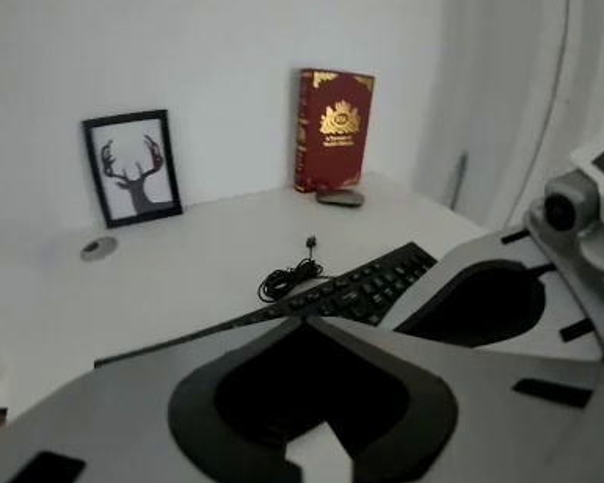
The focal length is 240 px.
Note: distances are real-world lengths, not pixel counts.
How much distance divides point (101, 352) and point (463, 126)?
121.3cm

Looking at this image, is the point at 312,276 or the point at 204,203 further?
the point at 204,203

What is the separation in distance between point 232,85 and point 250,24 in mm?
122

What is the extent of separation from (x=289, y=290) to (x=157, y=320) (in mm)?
160

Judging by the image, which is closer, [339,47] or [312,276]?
[312,276]

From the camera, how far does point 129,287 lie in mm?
281

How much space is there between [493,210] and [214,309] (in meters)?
0.88

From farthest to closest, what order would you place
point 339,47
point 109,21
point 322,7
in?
1. point 339,47
2. point 322,7
3. point 109,21

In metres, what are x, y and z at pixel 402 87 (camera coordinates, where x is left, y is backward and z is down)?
(-0.291, -0.549, -0.426)

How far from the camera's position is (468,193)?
2.960 feet

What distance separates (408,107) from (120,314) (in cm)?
81.3

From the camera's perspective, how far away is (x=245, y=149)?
454 millimetres

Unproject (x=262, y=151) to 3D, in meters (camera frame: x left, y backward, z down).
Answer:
(0.084, -0.475, -0.191)

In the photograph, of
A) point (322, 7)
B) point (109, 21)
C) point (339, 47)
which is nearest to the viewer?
point (109, 21)

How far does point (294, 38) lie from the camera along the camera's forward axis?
360 millimetres

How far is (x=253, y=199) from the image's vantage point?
1.613 feet

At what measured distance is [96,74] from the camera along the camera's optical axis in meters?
0.24

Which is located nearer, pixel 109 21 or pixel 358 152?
pixel 109 21

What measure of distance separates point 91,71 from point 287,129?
390mm

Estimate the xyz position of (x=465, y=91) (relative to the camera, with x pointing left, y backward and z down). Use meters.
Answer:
(-0.640, -0.689, -0.548)

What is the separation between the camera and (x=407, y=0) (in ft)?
1.30

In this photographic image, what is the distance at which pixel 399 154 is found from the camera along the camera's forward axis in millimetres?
690

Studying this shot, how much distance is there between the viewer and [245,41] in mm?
328
